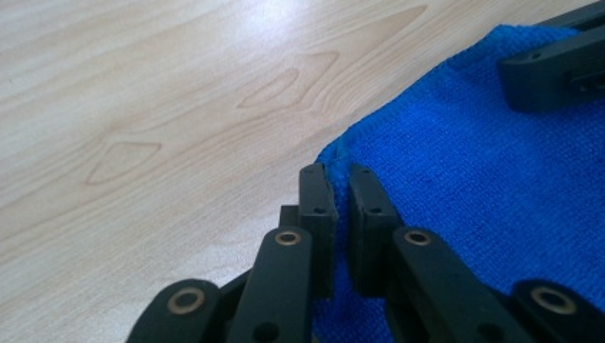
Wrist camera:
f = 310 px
From the viewpoint of this photo, the blue cloth near <473, 177> is 0.11 metres away.
The camera depth at the surface at <82, 235> is 0.11 metres.
The camera depth at the surface at <23, 120> is 0.13 metres.
By my estimate, the surface at <360, 195> is 0.08 metres from the camera.
